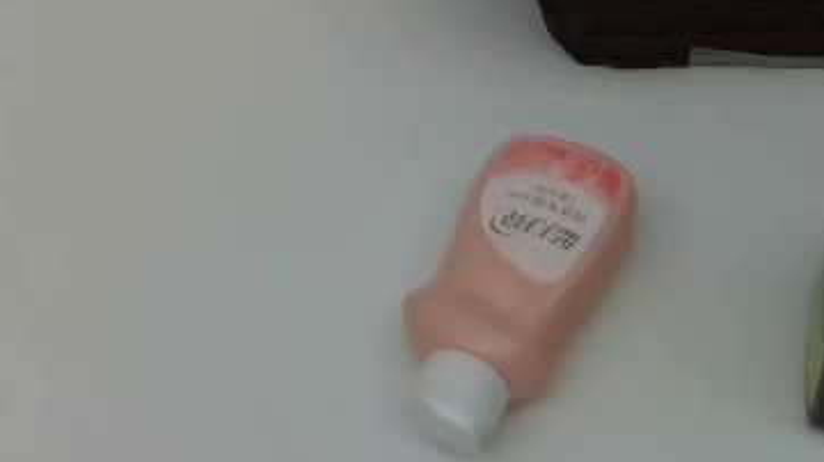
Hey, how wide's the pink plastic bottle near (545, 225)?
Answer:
4.8 centimeters
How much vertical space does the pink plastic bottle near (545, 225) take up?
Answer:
3.1 centimeters
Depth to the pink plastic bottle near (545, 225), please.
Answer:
44.1 centimeters
